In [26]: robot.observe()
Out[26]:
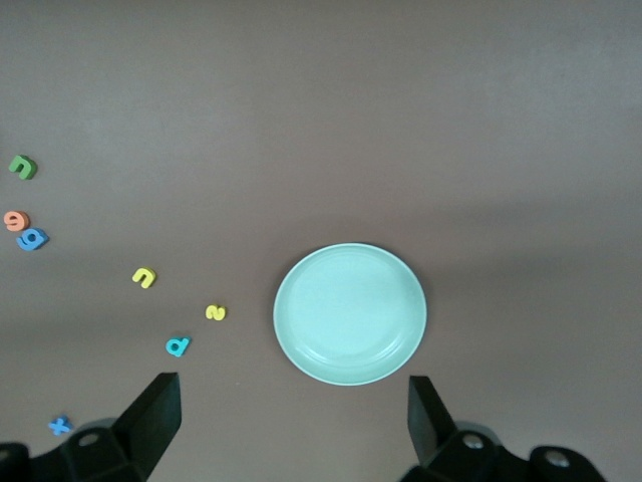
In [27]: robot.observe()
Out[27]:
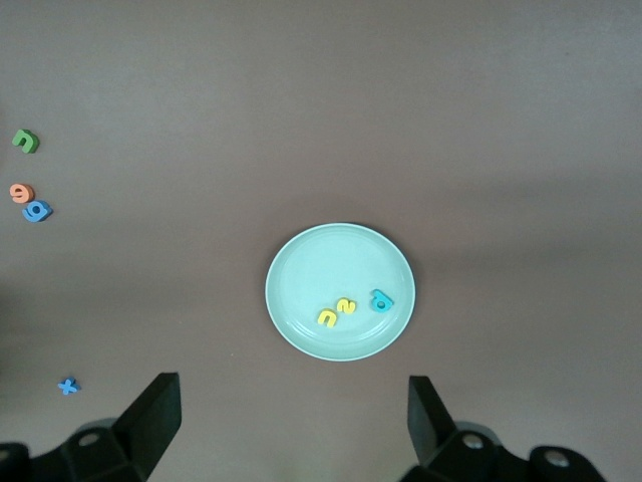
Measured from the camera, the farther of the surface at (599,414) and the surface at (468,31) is the surface at (599,414).
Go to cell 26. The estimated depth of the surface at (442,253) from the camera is 20.0 inches.
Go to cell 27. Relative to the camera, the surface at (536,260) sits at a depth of 20.1 inches.
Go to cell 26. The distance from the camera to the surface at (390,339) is 20.8 inches.
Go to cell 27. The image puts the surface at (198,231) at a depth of 20.7 inches.
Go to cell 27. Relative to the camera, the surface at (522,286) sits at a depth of 20.5 inches.
